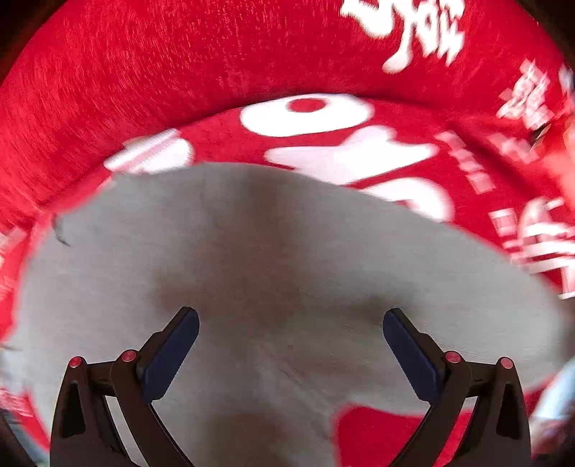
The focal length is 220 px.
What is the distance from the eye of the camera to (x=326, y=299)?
0.408 feet

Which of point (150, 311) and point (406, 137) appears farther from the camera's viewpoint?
point (406, 137)

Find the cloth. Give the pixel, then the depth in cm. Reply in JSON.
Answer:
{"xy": [288, 259], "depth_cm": 13.5}

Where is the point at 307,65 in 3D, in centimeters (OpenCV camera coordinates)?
(1.8, -16.9, 16.0)

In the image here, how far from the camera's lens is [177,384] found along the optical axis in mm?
108

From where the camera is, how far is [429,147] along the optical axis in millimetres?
180

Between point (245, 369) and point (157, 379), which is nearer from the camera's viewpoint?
point (157, 379)

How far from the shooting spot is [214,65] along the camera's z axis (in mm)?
141

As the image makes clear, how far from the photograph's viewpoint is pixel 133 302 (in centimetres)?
12.8

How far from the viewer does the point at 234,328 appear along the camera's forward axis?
0.121m

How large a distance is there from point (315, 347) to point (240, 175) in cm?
12.7

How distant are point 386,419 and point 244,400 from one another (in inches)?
3.40

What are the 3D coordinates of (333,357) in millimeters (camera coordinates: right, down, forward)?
(25, 63, 111)

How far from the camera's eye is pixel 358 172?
0.539ft

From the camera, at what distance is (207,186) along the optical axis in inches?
6.14

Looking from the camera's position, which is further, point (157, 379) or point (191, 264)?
point (191, 264)

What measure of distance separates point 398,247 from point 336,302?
0.183ft

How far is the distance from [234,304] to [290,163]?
11.5cm
